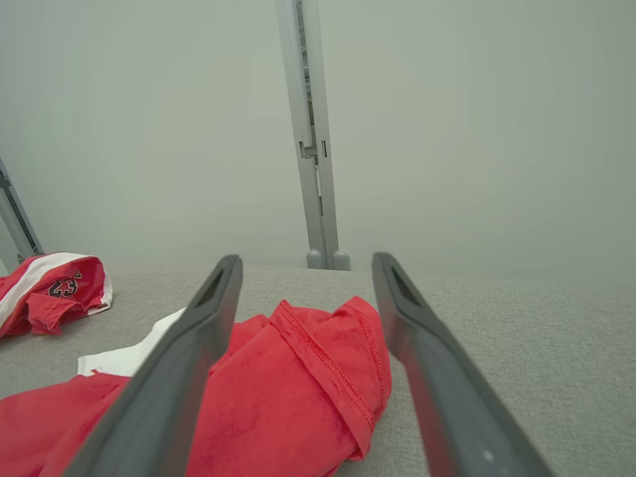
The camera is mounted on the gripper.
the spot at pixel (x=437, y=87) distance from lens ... 62.0 centimetres
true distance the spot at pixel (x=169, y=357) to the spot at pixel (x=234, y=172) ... 77.3 centimetres
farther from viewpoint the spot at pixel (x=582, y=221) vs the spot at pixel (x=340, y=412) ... the spot at pixel (x=582, y=221)
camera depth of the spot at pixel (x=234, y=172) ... 79.9 centimetres
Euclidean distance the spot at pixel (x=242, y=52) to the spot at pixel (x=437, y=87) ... 40.4 centimetres
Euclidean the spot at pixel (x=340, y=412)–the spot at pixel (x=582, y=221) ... 68.4 centimetres
